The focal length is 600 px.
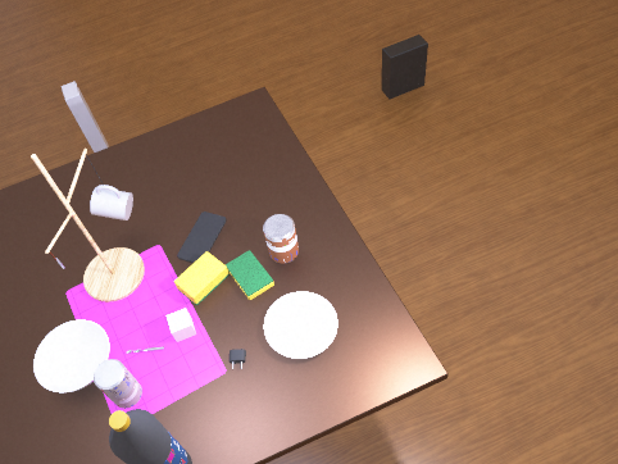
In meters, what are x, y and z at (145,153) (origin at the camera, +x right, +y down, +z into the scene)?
(-0.476, -0.229, 1.711)

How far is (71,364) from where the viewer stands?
133.3cm

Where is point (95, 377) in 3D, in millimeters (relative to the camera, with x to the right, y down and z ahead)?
(-434, 296, 1182)

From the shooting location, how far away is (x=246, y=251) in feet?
4.75

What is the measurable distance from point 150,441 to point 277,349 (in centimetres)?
38.7

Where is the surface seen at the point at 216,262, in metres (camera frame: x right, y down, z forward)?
(-0.224, 0.073, 1.420)

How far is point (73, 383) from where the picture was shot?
1301mm

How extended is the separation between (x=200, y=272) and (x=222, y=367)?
23.8cm

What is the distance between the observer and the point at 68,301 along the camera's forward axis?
1438 millimetres

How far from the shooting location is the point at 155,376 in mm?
1304

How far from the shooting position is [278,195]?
1.57 meters

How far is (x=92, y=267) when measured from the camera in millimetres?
1474

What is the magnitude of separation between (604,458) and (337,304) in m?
1.08

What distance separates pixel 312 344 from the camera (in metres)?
1.31

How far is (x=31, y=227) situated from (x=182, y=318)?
0.58 m

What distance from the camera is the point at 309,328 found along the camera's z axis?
1337 mm
